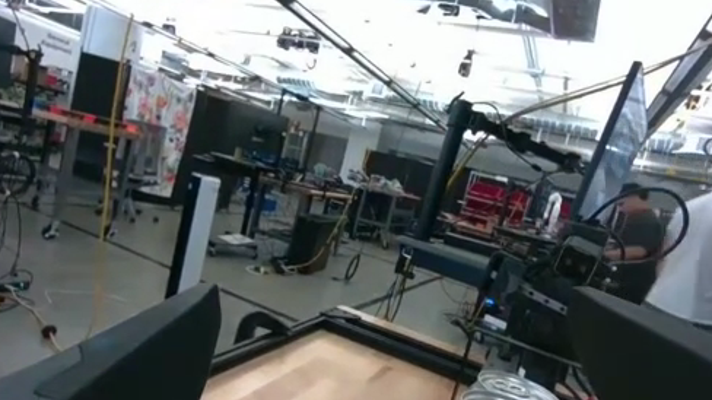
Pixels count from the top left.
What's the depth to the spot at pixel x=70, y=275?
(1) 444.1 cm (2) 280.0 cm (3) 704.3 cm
2

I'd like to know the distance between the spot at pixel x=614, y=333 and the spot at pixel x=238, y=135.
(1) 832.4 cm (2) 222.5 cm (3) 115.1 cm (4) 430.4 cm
4

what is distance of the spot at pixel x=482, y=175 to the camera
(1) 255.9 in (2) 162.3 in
2

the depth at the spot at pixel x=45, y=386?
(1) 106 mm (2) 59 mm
2

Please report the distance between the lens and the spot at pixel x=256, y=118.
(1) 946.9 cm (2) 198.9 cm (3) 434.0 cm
3

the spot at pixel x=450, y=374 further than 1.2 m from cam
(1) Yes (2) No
2

